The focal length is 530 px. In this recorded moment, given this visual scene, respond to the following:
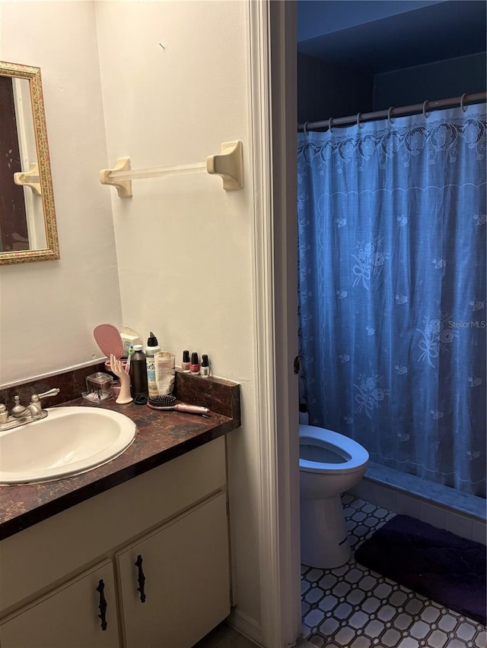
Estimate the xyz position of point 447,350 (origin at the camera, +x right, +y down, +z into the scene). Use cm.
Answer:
(88, 11, 228)

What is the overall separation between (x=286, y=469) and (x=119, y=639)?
25.1 inches

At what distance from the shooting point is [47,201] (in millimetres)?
1632

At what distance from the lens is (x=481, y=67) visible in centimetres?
282

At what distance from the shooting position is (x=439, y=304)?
7.36 ft

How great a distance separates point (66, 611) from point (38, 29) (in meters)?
1.59

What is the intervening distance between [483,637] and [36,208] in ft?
6.54

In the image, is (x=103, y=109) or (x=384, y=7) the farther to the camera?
(x=384, y=7)

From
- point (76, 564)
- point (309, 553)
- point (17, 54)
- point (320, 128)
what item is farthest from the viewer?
point (320, 128)

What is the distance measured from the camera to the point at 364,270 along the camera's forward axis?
7.95 feet

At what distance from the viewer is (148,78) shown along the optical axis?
1583mm

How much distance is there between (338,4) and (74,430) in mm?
2141

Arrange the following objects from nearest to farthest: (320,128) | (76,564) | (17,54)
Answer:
(76,564) → (17,54) → (320,128)

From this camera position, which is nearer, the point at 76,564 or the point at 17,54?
the point at 76,564

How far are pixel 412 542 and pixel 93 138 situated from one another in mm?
1978

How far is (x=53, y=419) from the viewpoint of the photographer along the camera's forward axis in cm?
155

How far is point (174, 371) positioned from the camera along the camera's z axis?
1.68m

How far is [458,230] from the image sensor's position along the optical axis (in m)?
2.15

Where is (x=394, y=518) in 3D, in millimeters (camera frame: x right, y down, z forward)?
(678, 874, 2365)

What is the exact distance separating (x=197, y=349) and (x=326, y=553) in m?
1.04

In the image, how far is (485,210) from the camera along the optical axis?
208 centimetres

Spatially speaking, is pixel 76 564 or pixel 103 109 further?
pixel 103 109

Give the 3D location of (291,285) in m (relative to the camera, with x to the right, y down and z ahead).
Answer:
(0.13, -0.11, 1.47)
